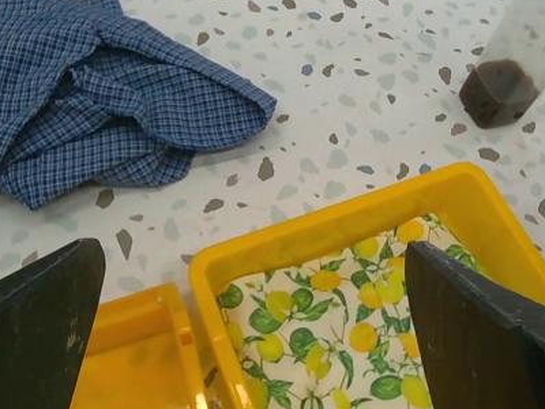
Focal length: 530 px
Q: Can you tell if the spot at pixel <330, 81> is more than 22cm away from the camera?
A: yes
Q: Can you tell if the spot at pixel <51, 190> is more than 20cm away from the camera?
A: yes
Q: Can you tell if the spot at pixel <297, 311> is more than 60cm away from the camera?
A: no
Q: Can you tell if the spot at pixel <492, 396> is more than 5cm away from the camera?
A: yes
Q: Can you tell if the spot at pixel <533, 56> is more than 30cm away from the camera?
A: yes
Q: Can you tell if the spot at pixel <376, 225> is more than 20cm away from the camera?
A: yes
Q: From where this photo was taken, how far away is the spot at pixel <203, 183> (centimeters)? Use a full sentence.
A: Looking through the camera, the spot at pixel <203, 183> is about 46.6cm away.
